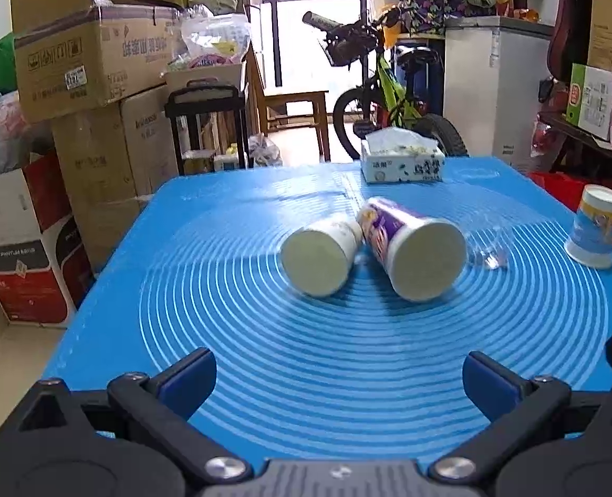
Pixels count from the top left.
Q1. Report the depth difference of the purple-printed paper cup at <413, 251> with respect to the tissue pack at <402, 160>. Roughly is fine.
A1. -284 millimeters

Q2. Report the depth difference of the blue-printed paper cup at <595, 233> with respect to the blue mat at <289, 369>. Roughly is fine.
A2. 65 millimeters

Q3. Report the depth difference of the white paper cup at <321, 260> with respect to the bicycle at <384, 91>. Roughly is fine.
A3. -1101 millimeters

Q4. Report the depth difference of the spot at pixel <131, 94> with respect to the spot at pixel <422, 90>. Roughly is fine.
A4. -1304 millimeters

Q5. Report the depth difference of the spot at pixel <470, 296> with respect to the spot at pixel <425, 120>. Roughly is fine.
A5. -660 millimeters

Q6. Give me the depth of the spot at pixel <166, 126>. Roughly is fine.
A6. 1021 millimeters

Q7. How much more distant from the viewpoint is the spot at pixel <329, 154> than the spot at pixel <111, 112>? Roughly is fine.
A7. 1301 millimeters

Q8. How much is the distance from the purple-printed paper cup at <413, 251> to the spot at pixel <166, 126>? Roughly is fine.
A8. 908 millimeters

